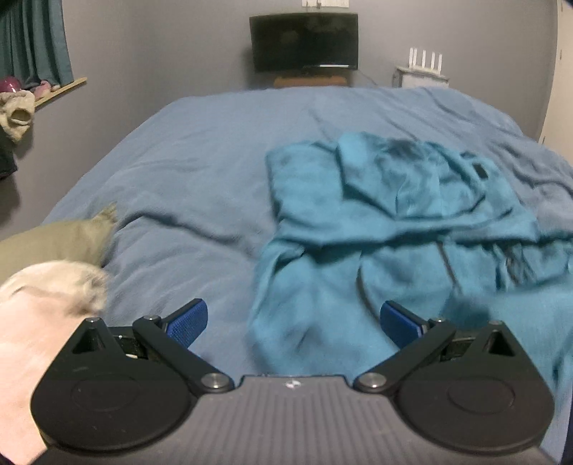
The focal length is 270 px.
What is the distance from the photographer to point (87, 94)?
1.29 meters

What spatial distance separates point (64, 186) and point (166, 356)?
1893mm

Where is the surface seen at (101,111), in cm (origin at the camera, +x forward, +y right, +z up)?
(147.5, -139.1, 96.4)

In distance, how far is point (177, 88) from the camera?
1944 millimetres

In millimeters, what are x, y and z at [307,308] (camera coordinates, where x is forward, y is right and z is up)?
(257, 22, -70)

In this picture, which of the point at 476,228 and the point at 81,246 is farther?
the point at 476,228

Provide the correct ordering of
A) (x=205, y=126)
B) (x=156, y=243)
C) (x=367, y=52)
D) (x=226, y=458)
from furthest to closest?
(x=367, y=52) → (x=205, y=126) → (x=156, y=243) → (x=226, y=458)

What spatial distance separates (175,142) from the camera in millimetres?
728

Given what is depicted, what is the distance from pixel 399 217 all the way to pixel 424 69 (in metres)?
2.03

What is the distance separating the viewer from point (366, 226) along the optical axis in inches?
18.00

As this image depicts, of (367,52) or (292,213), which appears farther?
(367,52)

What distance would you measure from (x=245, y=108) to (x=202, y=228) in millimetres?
682

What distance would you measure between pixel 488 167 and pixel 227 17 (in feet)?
6.89

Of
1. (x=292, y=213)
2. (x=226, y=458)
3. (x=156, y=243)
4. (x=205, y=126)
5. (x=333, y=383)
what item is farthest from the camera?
(x=205, y=126)

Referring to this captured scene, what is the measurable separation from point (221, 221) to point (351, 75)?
1.98 metres

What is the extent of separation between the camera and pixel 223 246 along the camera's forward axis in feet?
1.34

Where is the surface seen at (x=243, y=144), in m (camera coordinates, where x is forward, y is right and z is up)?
(0.679, -0.112, 0.254)

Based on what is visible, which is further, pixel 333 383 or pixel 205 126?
pixel 205 126

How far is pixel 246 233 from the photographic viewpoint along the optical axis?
43.2 centimetres

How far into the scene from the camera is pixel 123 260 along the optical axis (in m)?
0.33

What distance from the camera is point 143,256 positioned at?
1.118 feet

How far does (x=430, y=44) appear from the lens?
148.5 cm

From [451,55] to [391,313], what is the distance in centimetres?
249.9
